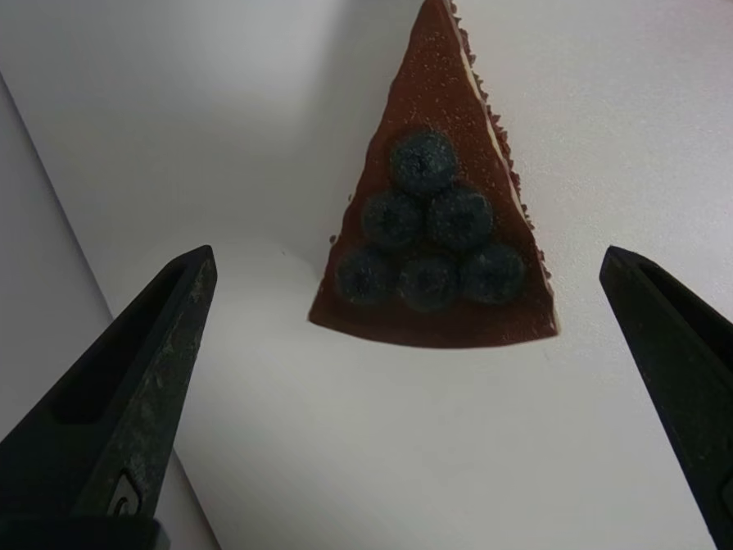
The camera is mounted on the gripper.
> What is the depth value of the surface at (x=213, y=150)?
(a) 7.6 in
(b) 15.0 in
a
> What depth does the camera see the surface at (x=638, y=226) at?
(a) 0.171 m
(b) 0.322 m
a
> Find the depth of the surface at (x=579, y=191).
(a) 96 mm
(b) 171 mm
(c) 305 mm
b
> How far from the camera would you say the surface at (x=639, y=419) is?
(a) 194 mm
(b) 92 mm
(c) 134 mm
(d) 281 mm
a
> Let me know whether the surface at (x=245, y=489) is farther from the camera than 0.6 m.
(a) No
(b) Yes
a
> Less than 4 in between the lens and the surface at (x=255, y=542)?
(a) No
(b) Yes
a
